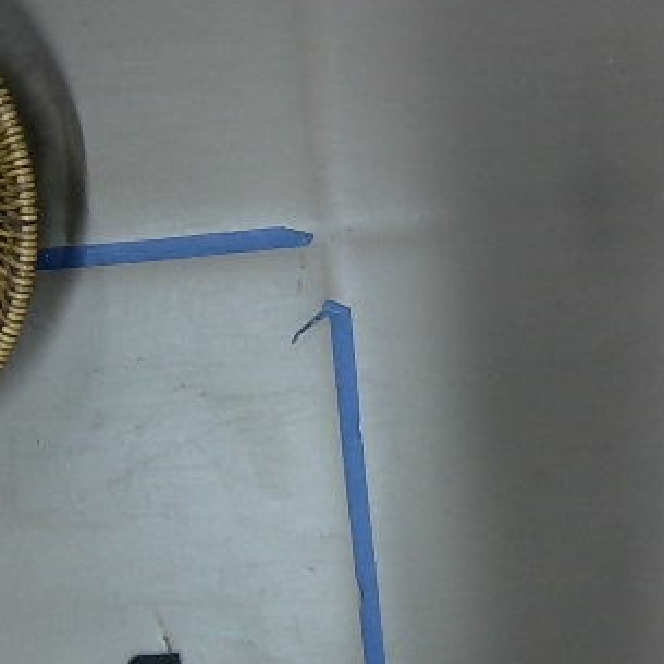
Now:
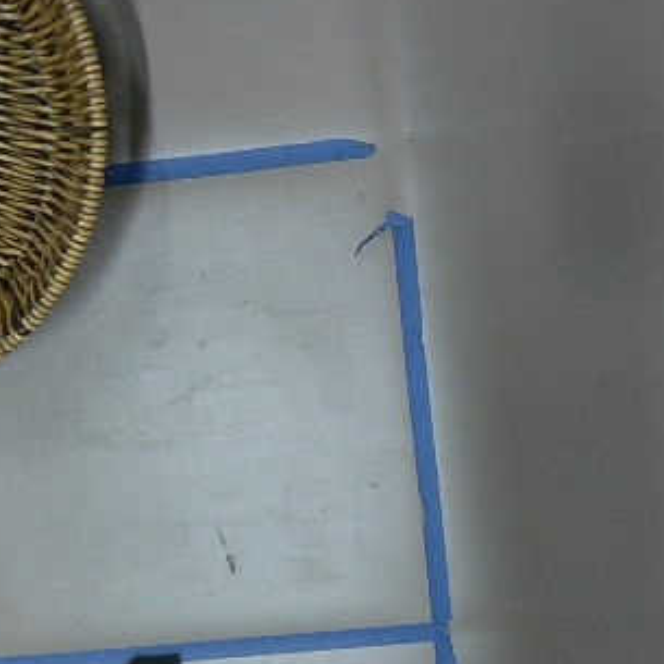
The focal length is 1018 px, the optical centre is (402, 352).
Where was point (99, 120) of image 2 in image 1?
[28, 214]
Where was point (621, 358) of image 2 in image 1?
[559, 449]
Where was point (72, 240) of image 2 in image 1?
[5, 325]
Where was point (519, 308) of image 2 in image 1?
[456, 397]
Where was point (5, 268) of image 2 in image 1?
out of view
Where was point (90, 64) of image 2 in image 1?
[19, 158]
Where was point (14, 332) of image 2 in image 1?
out of view
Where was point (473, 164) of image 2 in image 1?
[411, 255]
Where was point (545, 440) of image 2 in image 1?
[482, 529]
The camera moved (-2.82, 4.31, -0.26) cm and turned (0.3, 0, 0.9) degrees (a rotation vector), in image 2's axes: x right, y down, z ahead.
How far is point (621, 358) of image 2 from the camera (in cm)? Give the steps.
Same point in image 1: (559, 449)
Lens distortion: small
Without the rotation = (559, 449) rotated by (-0.3, 0, -0.9) degrees = (561, 452)
Parallax in y = 452 - 358 = 94 px
Pixels from centre = 452 - 352 = 100 px
Depth = (focal length * move down - pixels from centre * move ahead) / parallax = (1018 * 4.31 - 100 * (-0.26)) / 94 = (4387.58 - (-26)) / 94 = 4413.58 / 94 = 47.0 cm
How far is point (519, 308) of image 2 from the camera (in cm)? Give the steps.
Same point in image 1: (456, 397)
Lens distortion: small
Without the rotation = (456, 397) rotated by (-0.3, 0, -0.9) degrees = (457, 401)
Parallax in y = 401 - 308 = 93 px
Pixels from centre = 401 - 352 = 49 px
Depth = (focal length * move down - pixels from centre * move ahead) / parallax = (1018 * 4.31 - 49 * (-0.26)) / 93 = (4387.58 - (-12.74)) / 93 = 4400.32 / 93 = 47.3 cm
